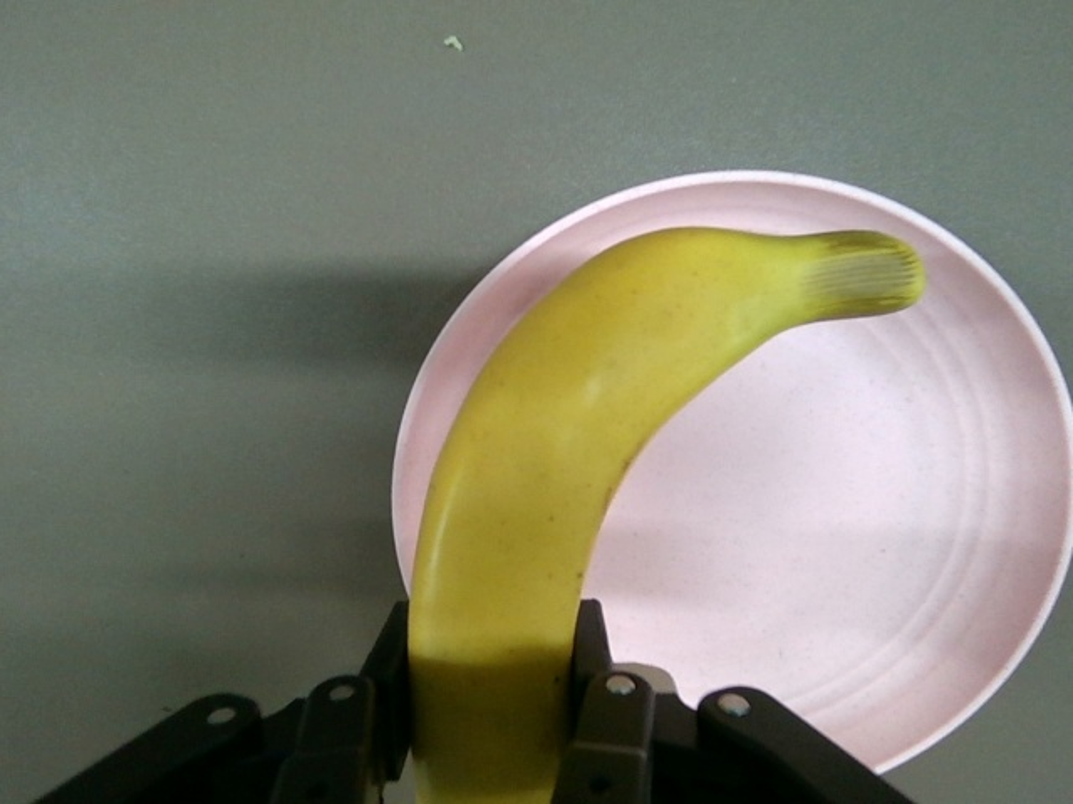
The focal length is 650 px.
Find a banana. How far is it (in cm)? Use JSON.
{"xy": [668, 305], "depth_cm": 11.4}
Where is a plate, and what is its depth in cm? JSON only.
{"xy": [835, 536], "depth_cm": 19.9}
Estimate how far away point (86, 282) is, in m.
0.21
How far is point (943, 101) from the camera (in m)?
0.18
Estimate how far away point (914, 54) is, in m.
0.18
